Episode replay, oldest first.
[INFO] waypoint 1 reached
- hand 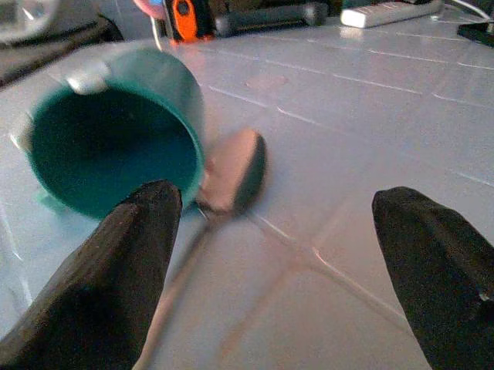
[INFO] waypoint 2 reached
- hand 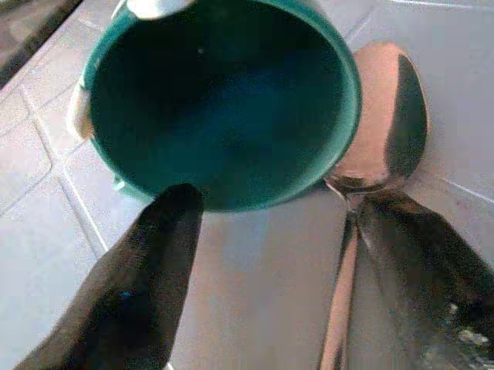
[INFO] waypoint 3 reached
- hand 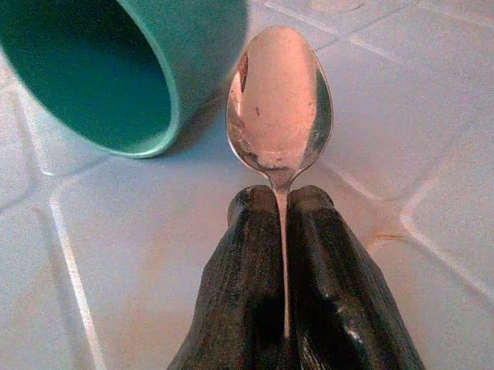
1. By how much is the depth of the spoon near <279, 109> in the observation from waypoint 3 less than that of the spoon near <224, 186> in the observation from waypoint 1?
56 mm
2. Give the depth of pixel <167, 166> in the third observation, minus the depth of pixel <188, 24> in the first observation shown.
-410 mm
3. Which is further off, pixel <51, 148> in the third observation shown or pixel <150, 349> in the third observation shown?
pixel <51, 148> in the third observation shown
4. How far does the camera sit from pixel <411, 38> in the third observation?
214 mm
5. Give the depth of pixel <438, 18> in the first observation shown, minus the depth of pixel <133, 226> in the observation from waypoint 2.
449 mm
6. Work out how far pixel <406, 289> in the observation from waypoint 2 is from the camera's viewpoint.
73 mm
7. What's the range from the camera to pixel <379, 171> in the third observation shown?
132 mm
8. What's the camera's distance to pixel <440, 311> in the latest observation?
93 mm
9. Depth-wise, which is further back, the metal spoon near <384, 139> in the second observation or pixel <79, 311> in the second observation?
the metal spoon near <384, 139> in the second observation
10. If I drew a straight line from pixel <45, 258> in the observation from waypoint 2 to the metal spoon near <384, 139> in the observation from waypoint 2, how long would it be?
151 mm
